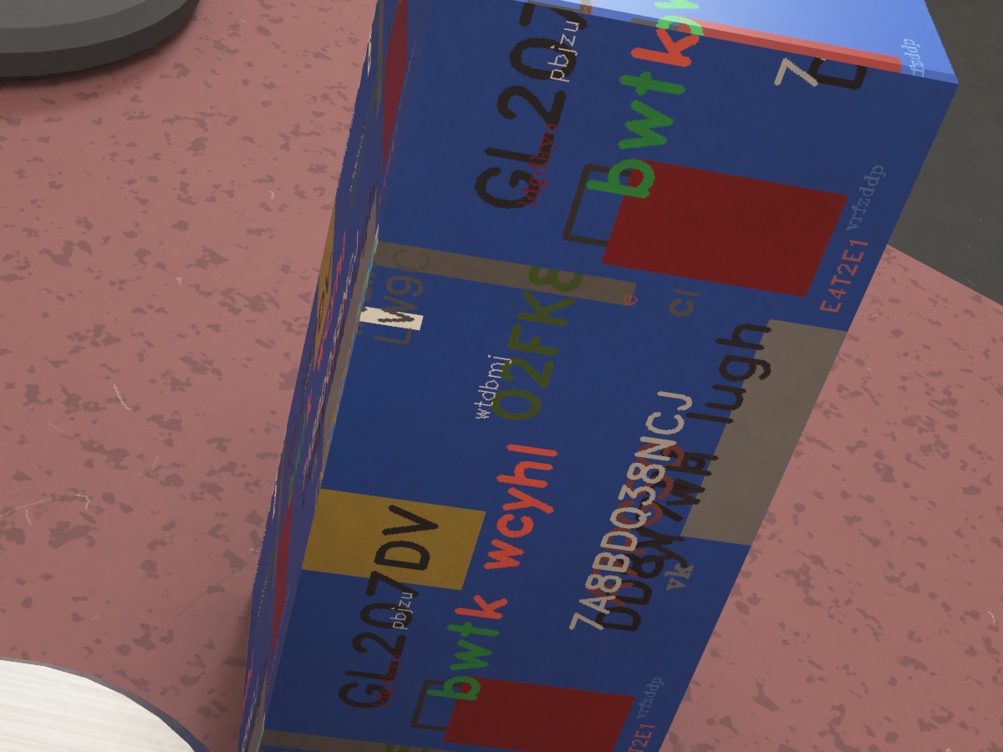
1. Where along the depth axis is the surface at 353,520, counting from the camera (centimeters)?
29.4
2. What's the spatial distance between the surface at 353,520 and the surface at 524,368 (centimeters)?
4.0
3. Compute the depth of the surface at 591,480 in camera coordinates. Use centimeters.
29.1
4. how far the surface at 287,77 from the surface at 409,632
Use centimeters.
30.5
